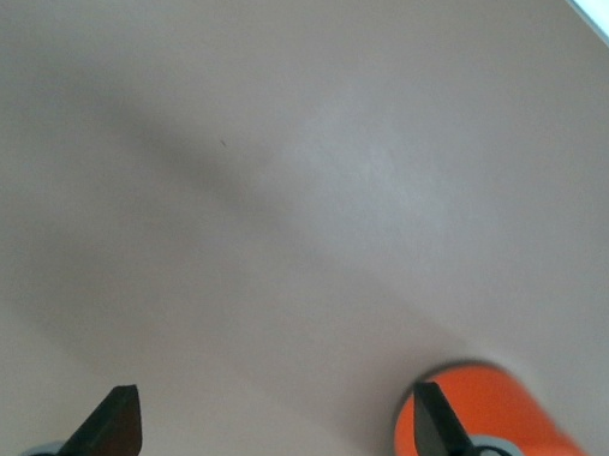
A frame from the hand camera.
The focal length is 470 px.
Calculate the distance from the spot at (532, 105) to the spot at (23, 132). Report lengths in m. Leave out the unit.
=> 0.562
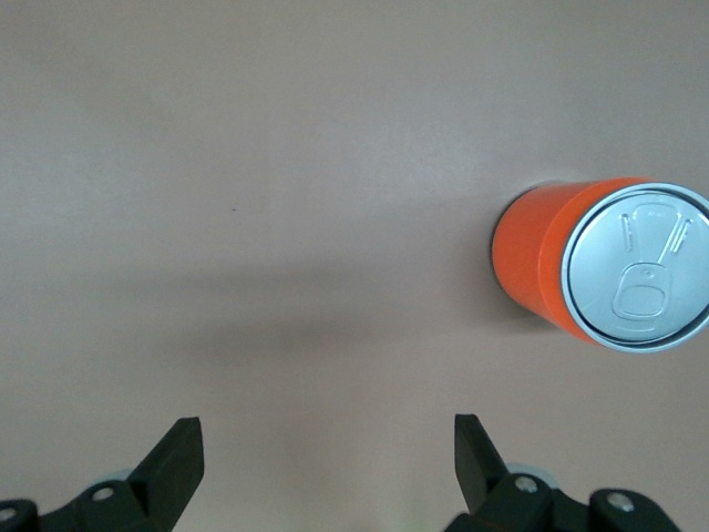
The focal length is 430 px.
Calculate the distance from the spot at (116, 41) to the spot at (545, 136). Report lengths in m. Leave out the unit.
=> 0.596
